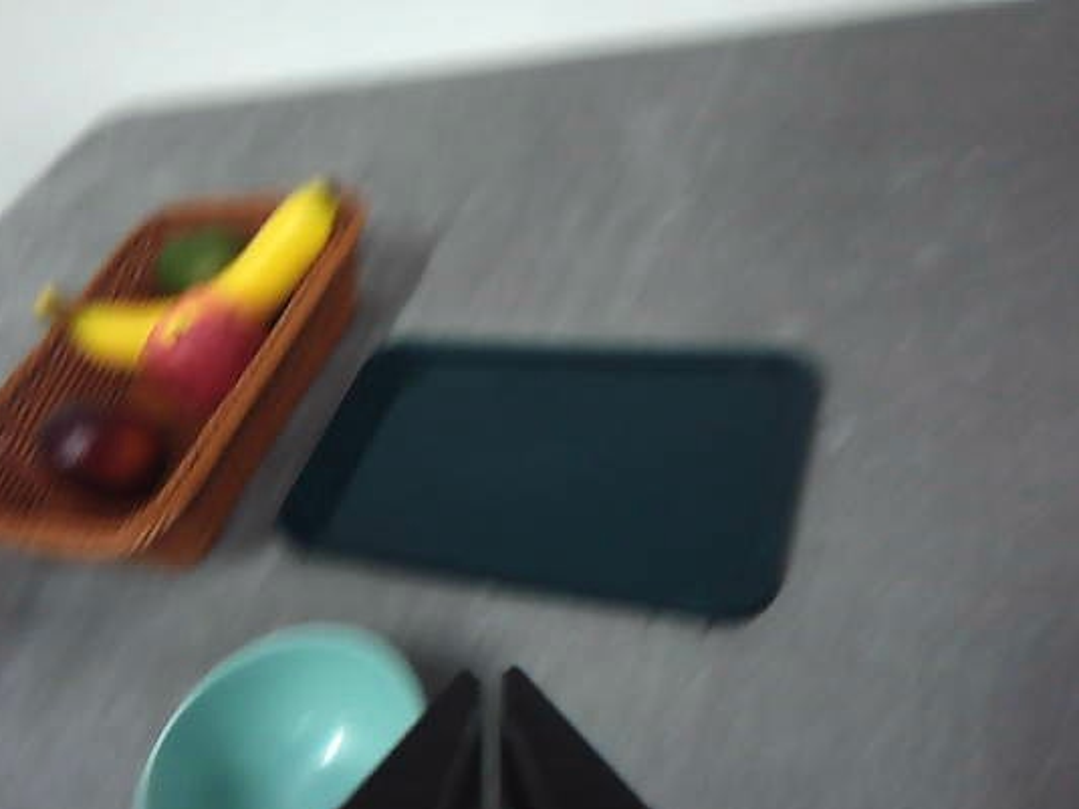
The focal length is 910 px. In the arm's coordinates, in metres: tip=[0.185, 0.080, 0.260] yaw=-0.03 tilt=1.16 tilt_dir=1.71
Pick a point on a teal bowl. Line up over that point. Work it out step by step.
Teal bowl: at (293, 721)
Going straight down, the gripper lands: below the picture
Offset right in the picture ≈ -0.172 m
Offset up in the picture ≈ 0.141 m
Picture right, in the arm's axes = (cos(yaw), sin(yaw)) = (cos(-0.03), sin(-0.03)) = (1.000, -0.030)
Picture up, in the arm's axes = (-sin(yaw), cos(yaw)) = (0.030, 1.000)
Move = offset right * picture right + offset up * picture up = -0.172 * (1.000, -0.030) + 0.141 * (0.030, 1.000) = (-0.168, 0.146) m
Goal = tip + move = (0.185, 0.080) + (-0.168, 0.146) = (0.017, 0.226) m
Distance to move = sqrt((-0.168)^2 + 0.146^2) = 0.223 m
Already lined up (within 0.02 m)? 0.223 >= 0.02, so no
